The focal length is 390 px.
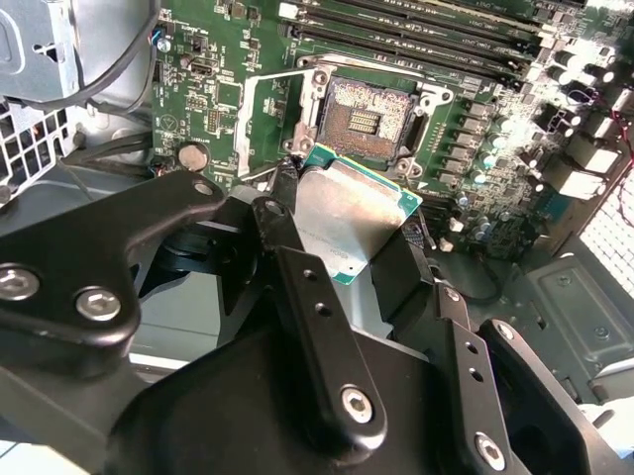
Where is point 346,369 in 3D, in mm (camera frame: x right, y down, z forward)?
(5, 23, 68)

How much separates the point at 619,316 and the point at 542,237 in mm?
78

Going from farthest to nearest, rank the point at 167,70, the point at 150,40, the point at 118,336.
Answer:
1. the point at 167,70
2. the point at 150,40
3. the point at 118,336

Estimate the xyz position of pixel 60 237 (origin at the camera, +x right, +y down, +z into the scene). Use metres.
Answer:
(-0.048, 0.000, 0.073)

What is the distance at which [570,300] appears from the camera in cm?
24.9

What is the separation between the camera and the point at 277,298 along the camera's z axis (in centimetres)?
8.5

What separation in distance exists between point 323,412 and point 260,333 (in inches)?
0.88

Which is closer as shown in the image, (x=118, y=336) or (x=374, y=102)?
(x=118, y=336)

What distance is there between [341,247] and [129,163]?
23.1 centimetres

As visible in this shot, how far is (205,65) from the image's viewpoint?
243 mm

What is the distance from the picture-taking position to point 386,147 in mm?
275

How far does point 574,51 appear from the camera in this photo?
237 mm

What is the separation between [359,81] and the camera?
0.813 ft

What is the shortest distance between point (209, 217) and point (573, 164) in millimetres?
257

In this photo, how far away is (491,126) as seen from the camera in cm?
26.5

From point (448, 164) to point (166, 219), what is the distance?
0.232m

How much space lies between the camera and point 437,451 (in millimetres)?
69

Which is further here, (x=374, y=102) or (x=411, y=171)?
(x=411, y=171)

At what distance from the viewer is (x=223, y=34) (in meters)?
0.237

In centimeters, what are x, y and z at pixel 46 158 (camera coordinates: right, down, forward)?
(-18.2, -5.2, 26.2)

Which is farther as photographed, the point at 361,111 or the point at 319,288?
the point at 361,111

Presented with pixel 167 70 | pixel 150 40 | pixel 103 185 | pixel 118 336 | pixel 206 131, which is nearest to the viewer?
pixel 118 336
